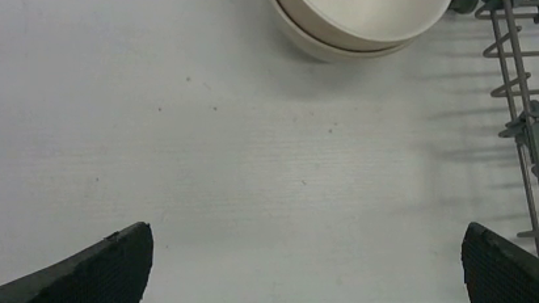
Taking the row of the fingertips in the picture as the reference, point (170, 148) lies above it.
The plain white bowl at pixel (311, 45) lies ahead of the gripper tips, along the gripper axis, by 18.5 centimetres.
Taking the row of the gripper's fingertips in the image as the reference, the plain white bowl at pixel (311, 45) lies above it.
